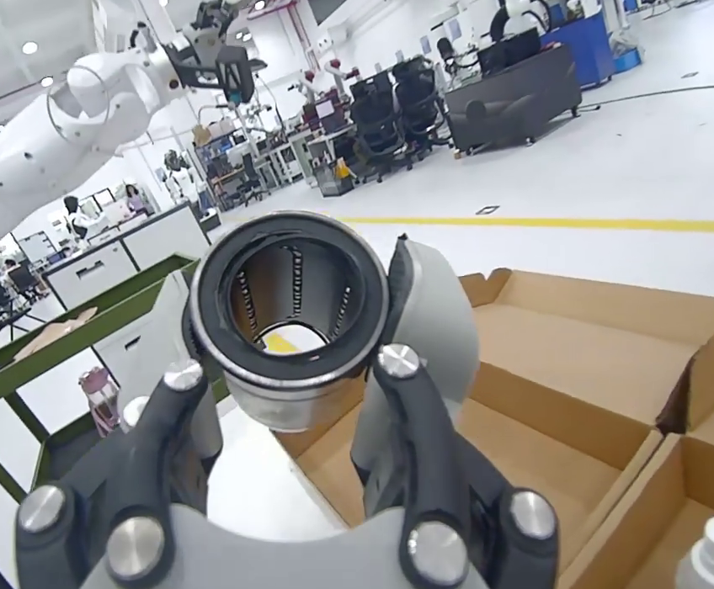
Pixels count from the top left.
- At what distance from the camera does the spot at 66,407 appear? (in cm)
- Around 236 cm
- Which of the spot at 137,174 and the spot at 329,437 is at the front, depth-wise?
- The spot at 329,437
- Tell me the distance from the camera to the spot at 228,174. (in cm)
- Around 579 cm
